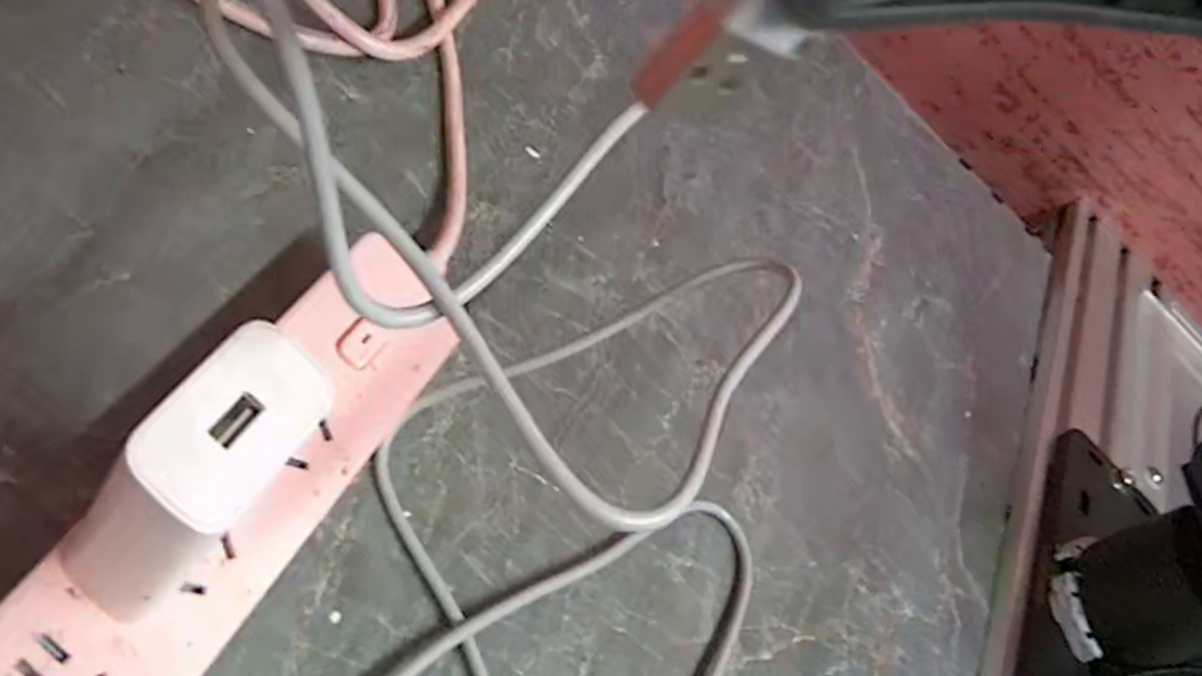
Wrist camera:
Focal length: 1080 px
Input: how long the white charger block located at (x=244, y=414) is (inches)?
Output: Approx. 2.8 inches.
Input: To pick up the white charger block located at (x=244, y=414), how wide is it across (inches)?
Output: Approx. 1.1 inches.
Input: Estimate depth: the white charger block located at (x=244, y=414). Answer in inches.
Output: Approx. 8.9 inches.
